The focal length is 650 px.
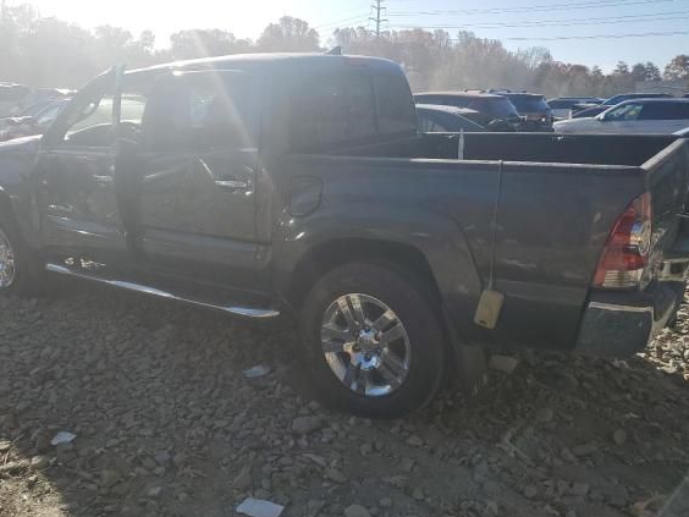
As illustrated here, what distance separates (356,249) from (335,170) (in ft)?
1.48

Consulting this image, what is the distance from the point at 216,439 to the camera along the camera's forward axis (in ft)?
11.4

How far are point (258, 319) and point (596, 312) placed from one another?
74.4 inches

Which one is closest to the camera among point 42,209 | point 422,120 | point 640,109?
point 42,209

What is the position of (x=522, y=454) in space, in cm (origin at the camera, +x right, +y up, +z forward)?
(89, -98, 330)

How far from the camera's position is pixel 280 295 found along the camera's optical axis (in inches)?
153

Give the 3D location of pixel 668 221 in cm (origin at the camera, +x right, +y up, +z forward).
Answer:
(170, 19, 345)

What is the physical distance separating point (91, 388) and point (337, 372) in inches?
63.1

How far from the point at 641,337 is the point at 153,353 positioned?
3.13 m

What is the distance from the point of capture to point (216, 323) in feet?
16.3

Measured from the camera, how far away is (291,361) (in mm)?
4364

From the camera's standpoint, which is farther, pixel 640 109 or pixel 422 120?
pixel 640 109

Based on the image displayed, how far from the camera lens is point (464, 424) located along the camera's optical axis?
11.7 feet

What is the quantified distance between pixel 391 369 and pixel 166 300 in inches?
66.1

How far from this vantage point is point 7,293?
5.69 meters

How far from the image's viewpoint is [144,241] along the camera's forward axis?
454cm

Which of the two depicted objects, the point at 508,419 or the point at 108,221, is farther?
the point at 108,221

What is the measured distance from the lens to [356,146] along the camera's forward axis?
443cm

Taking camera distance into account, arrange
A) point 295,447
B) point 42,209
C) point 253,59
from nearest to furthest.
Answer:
point 295,447 < point 253,59 < point 42,209

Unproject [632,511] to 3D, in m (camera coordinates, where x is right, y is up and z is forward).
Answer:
(1.24, -1.09, 2.85)

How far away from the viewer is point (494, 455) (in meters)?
3.29

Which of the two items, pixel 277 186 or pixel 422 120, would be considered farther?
pixel 422 120

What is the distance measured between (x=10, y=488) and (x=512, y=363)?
2.63 metres
